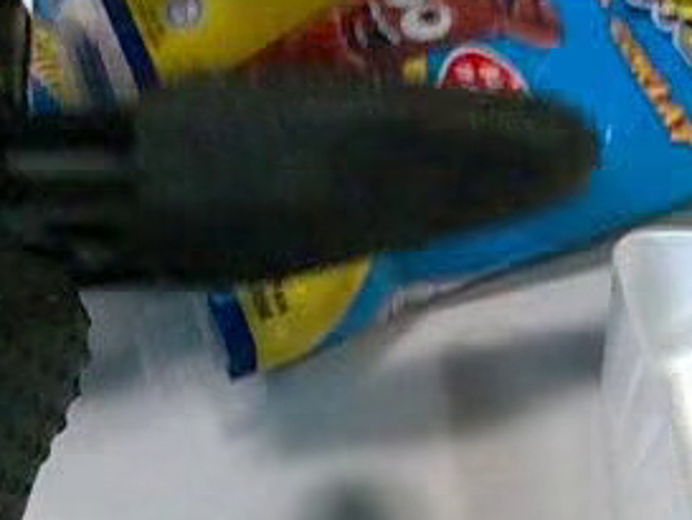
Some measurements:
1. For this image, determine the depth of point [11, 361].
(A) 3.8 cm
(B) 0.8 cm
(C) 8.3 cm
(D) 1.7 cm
(C) 8.3 cm
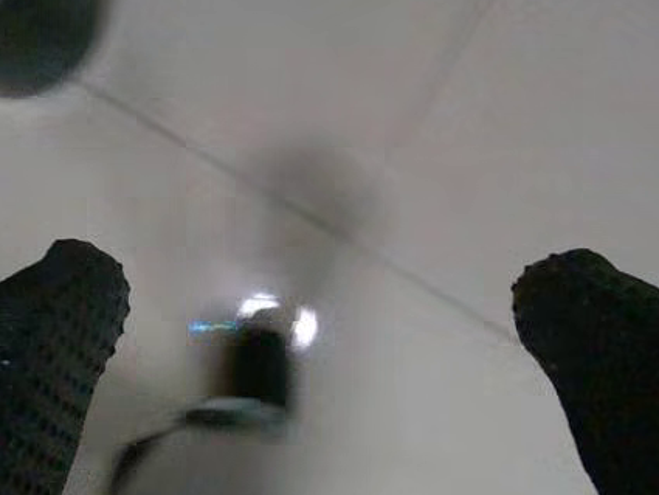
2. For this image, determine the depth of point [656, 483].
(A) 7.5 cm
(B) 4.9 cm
(A) 7.5 cm
